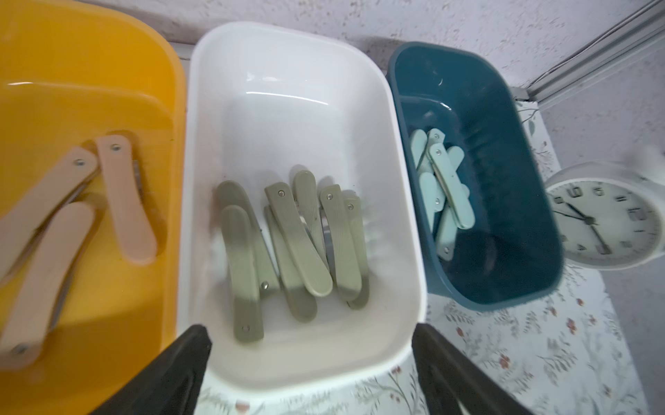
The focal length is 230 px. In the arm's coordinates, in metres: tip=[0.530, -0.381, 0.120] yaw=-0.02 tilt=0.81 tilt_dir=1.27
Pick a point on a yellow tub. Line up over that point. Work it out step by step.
Yellow tub: at (93, 76)
Spot straight below the gripper: (282, 311)
Gap right in the image ≈ -0.155 m
Gap up in the image ≈ 0.164 m
Image right, in the arm's axes = (cos(yaw), sin(yaw)) = (cos(-0.02), sin(-0.02)) = (1.000, -0.020)
Image up, in the arm's axes = (-sin(yaw), cos(yaw)) = (0.020, 1.000)
Move = gap right × image right + gap up × image up = -0.155 × (1.000, -0.020) + 0.164 × (0.020, 1.000) = (-0.152, 0.167) m
Goal = tip + move = (0.530, -0.381) + (-0.152, 0.167) = (0.378, -0.214) m
Distance to move = √((-0.152)² + 0.167²) = 0.226 m
Lined up before moving (within 0.02 m)? 0.226 ≥ 0.02, so no
